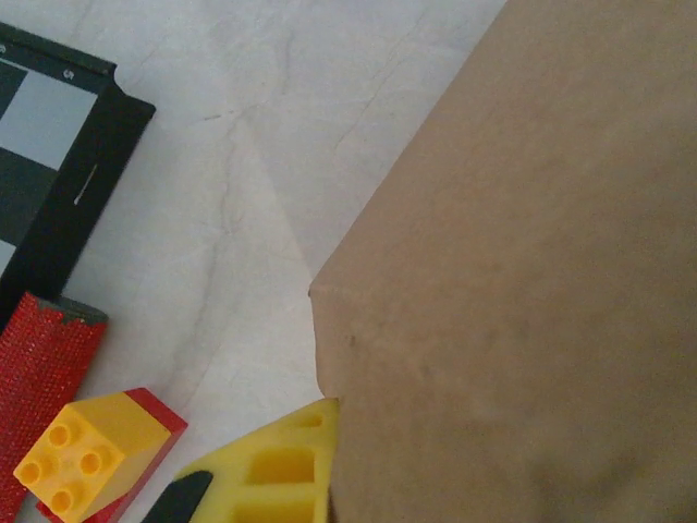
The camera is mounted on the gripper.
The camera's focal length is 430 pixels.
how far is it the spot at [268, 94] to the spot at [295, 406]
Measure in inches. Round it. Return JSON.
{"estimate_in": 7}

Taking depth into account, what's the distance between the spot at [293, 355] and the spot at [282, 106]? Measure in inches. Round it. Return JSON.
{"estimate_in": 5}

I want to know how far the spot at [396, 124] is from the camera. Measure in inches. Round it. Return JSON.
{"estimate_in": 9}

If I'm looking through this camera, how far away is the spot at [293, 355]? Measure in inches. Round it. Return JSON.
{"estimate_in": 9}

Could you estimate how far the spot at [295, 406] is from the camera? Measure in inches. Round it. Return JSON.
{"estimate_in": 8}

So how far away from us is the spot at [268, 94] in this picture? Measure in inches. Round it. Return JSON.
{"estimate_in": 10}

